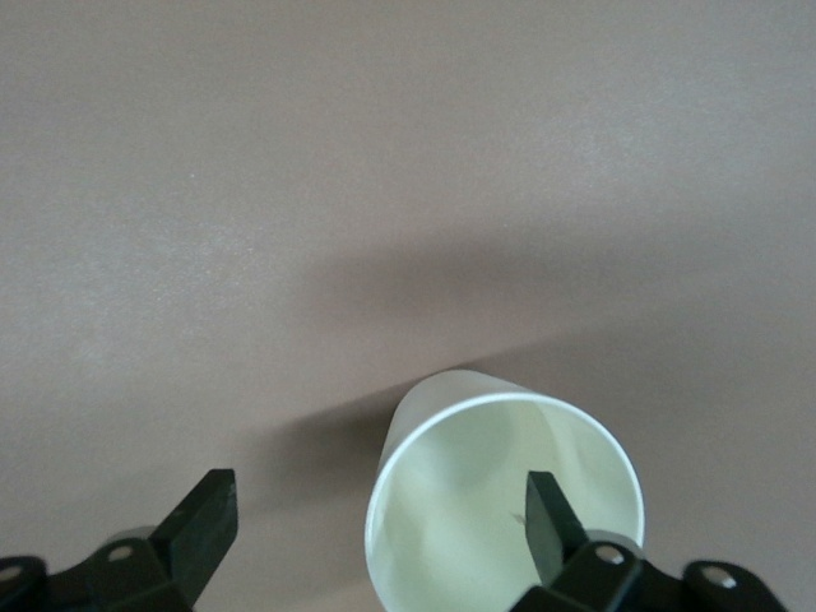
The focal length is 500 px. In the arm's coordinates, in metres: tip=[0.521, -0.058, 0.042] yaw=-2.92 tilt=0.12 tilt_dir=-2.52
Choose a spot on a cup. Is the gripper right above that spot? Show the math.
Cup: at (468, 432)
Where the gripper would land: (381, 498)
Gap right in the image ~ 0.040 m
Gap up in the image ~ 0.008 m
Image right, in the arm's axes = (cos(yaw), sin(yaw)) = (cos(-2.92), sin(-2.92)) = (-0.976, -0.220)
Image up, in the arm's axes = (-sin(yaw), cos(yaw)) = (0.220, -0.976)
Move = gap right * image right + gap up * image up = 0.040 * (-0.976, -0.220) + 0.008 * (0.220, -0.976) = (-0.037, -0.017) m
Target = tip + move = (0.521, -0.058) + (-0.037, -0.017) = (0.484, -0.075) m
Distance to move = sqrt((-0.037)**2 + (-0.017)**2) = 0.041 m
Lined up (within 0.02 m)? 0.041 >= 0.02, so no
